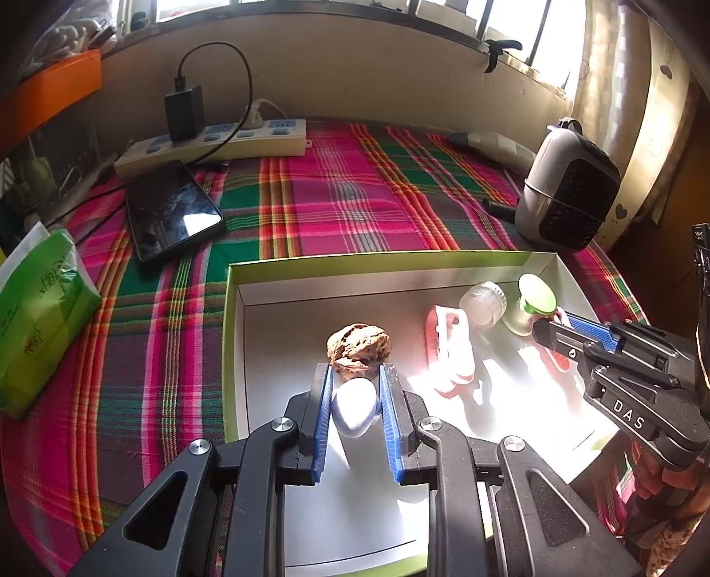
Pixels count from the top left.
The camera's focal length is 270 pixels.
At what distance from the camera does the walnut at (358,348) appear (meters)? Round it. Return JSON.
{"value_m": 0.12}
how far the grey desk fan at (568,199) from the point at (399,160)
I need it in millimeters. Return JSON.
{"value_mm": 208}
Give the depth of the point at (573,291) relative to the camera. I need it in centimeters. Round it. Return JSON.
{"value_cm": 17}
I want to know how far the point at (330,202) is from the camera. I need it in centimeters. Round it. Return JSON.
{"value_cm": 22}
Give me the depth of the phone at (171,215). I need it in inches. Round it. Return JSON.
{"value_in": 7}
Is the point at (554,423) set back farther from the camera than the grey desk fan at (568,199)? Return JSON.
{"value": false}
